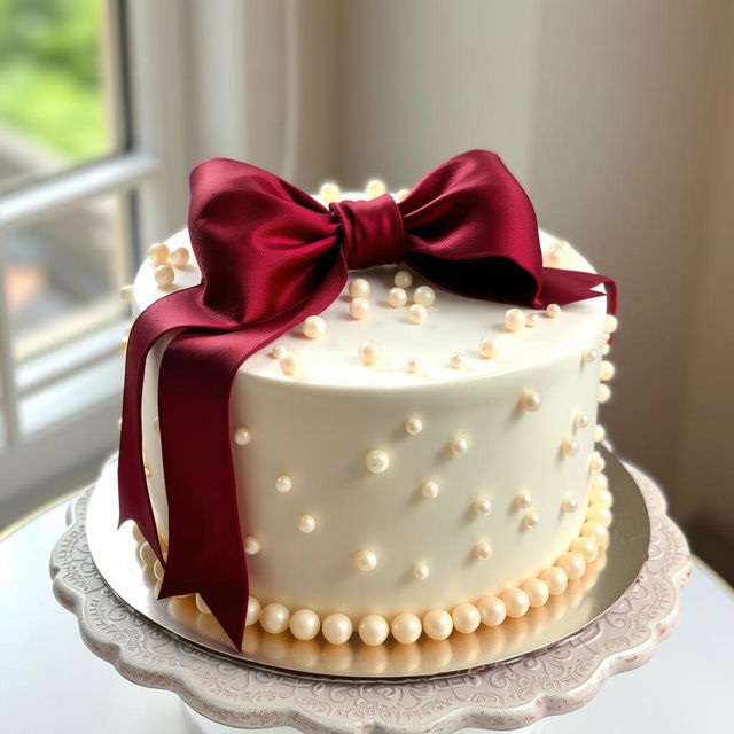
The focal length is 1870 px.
What's the cake at x=399, y=451's width? Tell me briefly.
Maybe 199 mm.
Report the point-to-point distance between the cake at x=399, y=451 and the cake stand at x=382, y=701. Answer in a sentence.
That's roughly 104 mm.
What's the camera's distance to the cake stand at x=382, y=701? Answer in a sentence.
It's 765 mm away.
